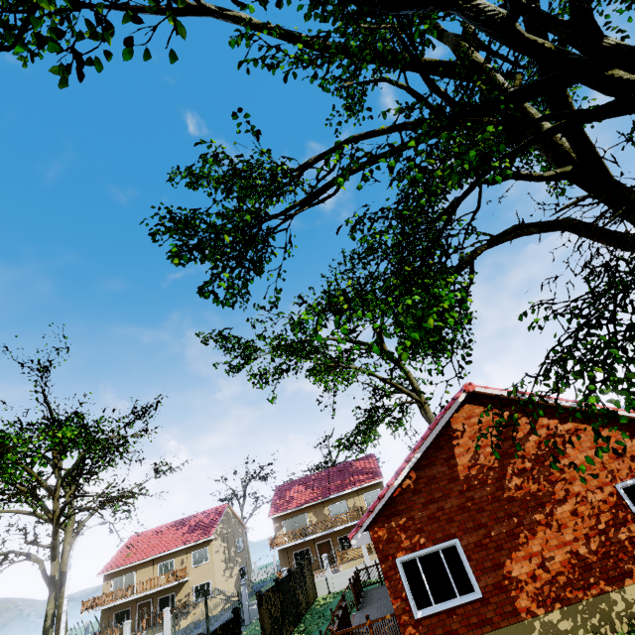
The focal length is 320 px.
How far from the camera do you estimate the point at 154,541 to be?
38312 millimetres

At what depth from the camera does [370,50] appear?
25.3 ft

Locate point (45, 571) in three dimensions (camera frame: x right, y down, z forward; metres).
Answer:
(-21.14, 19.75, 24.64)

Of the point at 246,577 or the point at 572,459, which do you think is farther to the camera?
the point at 246,577

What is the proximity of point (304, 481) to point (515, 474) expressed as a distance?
114 ft

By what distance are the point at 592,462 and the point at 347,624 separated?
1205 centimetres

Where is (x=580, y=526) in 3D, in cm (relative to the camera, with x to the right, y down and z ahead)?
(771, 612, 930)

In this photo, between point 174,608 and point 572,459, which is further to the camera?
point 174,608

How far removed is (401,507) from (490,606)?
3167 mm

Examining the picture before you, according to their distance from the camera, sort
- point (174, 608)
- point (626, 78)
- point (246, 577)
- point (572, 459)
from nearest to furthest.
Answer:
point (626, 78) → point (572, 459) → point (174, 608) → point (246, 577)

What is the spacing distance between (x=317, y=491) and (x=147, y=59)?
40734 millimetres

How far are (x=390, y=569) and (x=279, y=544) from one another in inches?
1084

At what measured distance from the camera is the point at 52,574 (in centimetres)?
2447

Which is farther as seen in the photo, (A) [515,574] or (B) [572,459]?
(B) [572,459]

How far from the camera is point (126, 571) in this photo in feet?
117

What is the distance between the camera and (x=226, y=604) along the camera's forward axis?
3419 centimetres

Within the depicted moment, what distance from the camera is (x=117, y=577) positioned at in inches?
1470

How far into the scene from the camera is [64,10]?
2365mm

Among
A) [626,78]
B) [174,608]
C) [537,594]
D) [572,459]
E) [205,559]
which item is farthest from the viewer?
[205,559]

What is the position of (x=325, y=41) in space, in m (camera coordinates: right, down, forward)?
(0.24, -7.79, 8.95)

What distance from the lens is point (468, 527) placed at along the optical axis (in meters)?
9.75

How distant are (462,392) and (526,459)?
2722 mm

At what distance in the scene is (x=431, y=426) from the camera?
11.2 metres
